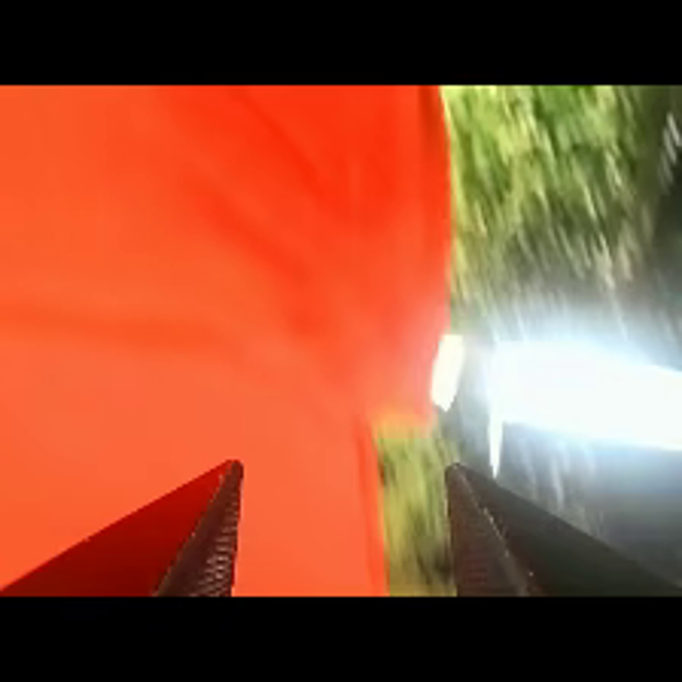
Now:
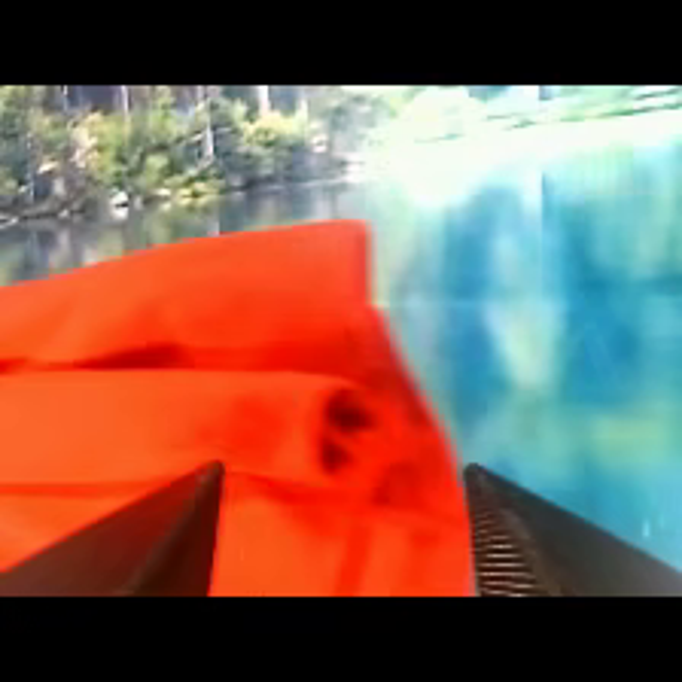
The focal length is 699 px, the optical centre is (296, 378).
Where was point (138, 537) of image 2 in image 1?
on the gripper
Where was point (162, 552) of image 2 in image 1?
on the gripper
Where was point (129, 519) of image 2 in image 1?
on the gripper
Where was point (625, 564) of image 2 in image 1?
on the gripper
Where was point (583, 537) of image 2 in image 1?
on the gripper
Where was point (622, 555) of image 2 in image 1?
on the gripper
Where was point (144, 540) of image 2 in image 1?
on the gripper
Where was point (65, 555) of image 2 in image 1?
on the gripper
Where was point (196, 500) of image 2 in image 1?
on the gripper
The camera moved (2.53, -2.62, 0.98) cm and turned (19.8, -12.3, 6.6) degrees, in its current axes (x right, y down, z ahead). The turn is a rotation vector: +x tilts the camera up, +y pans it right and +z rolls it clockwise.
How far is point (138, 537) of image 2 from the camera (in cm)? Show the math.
In image 1: it moves with the camera, so can't triangulate
Depth by eye ≈ 12.1 cm
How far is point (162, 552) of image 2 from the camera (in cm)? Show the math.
In image 1: it moves with the camera, so can't triangulate
Depth by eye ≈ 12.6 cm
